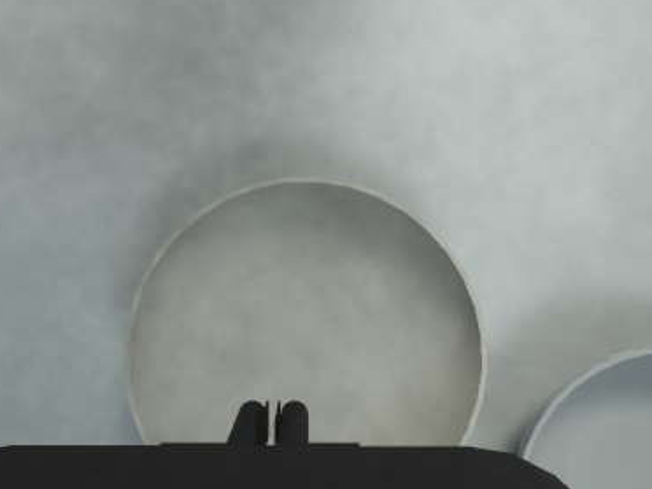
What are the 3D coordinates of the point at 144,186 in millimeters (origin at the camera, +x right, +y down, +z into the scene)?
(-117, -37, 314)

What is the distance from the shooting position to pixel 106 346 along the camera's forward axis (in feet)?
1.02

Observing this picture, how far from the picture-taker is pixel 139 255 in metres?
0.31

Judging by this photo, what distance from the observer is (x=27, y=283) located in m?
0.31

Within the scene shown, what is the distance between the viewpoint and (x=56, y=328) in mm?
311

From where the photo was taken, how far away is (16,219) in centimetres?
31.1

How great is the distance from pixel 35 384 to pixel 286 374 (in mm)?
161

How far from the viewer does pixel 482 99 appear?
321 millimetres

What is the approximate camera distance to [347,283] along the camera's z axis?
313 millimetres

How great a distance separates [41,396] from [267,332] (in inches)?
5.96

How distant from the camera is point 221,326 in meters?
0.31

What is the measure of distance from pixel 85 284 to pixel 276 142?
0.502ft

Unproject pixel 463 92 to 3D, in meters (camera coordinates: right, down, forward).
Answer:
(0.089, -0.098, 0.321)

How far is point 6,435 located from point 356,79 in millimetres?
321
